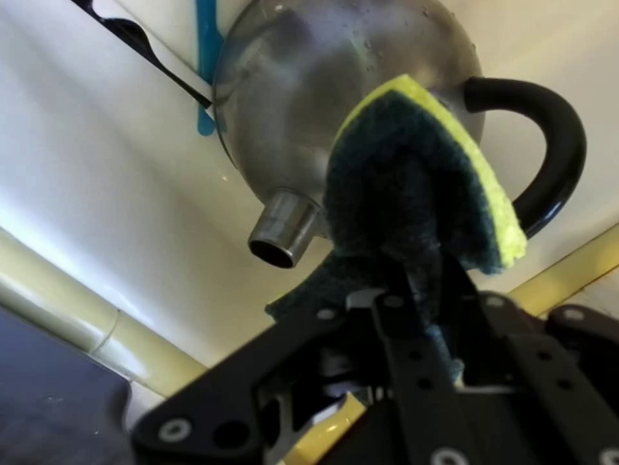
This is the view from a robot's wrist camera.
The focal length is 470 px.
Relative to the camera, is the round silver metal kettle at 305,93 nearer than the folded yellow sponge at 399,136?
Nope
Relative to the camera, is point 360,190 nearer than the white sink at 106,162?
Yep
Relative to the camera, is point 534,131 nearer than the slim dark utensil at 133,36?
Nope
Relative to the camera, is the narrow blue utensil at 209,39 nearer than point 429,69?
Nope
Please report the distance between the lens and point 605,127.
37.3 cm
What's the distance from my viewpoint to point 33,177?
23.8 cm
